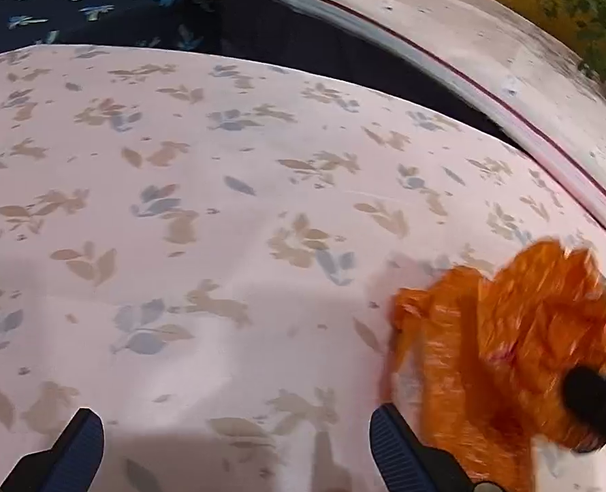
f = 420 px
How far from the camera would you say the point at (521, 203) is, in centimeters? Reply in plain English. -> The point at (521, 203) has a depth from the camera of 30.1 cm.
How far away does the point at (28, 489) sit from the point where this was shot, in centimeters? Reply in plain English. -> From the lens, the point at (28, 489) is about 6.1 cm away.
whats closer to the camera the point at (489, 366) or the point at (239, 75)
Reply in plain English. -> Comparing the point at (489, 366) and the point at (239, 75), the smaller distance from the camera belongs to the point at (489, 366).
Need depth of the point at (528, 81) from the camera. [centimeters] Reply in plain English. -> The estimated depth of the point at (528, 81) from the camera is 41.4 cm.
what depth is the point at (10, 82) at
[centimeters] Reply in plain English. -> Along the camera's viewing axis, the point at (10, 82) is 25.5 cm out.
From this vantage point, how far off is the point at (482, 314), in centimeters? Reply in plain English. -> The scene depth at the point at (482, 314) is 15.7 cm.
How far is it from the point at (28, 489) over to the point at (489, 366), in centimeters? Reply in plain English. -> The 3D distance between the point at (28, 489) and the point at (489, 366) comes to 15.2 cm.
